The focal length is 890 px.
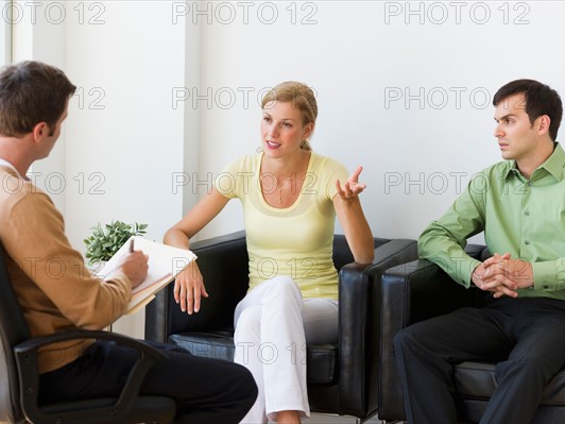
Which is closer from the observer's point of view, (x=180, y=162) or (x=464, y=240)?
(x=464, y=240)

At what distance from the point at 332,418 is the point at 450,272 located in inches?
42.5

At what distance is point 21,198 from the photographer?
2.03 m

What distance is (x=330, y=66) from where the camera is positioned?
156 inches

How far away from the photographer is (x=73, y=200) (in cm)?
425

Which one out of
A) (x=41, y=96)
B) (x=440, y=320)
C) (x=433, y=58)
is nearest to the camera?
(x=41, y=96)

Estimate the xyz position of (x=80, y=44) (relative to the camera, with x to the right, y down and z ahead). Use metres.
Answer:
(-0.95, -0.79, 4.16)

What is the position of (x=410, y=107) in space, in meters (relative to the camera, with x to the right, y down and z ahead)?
(0.55, -0.45, 3.84)

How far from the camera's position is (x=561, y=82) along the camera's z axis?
356 cm

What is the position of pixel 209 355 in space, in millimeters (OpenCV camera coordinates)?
(-263, 518, 3197)

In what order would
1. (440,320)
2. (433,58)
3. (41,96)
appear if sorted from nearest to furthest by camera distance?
(41,96)
(440,320)
(433,58)

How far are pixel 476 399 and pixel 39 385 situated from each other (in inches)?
55.5

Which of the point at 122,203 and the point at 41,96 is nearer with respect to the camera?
the point at 41,96

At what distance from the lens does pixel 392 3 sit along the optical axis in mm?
3830

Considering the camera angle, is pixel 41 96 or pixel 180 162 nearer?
pixel 41 96

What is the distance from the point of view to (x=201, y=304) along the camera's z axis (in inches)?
133

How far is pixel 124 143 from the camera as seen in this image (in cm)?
414

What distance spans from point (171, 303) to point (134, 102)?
4.03 feet

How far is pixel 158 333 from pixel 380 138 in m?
1.35

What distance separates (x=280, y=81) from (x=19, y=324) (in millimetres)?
2254

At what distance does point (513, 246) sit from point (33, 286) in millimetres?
1839

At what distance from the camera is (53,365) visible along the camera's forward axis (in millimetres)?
2156

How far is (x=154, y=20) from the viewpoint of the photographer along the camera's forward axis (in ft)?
13.2
